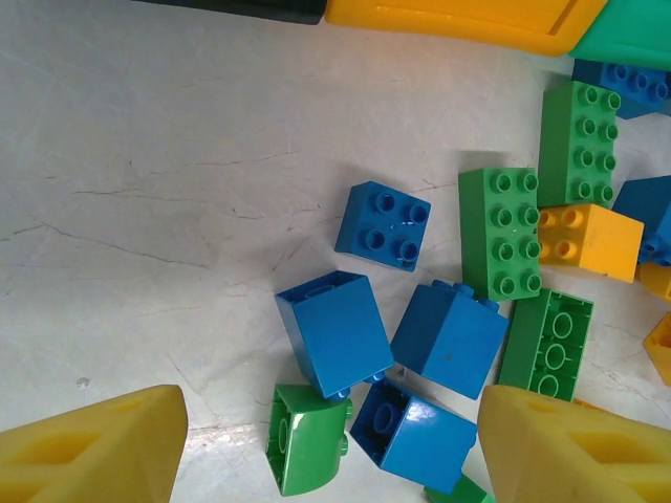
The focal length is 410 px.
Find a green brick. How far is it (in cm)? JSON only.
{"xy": [497, 196], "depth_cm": 19.2}
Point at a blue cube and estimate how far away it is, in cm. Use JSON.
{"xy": [383, 225], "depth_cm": 17.3}
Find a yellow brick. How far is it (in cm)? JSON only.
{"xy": [590, 238], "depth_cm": 19.6}
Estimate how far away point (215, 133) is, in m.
0.168
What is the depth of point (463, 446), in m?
0.175
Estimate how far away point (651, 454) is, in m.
0.063
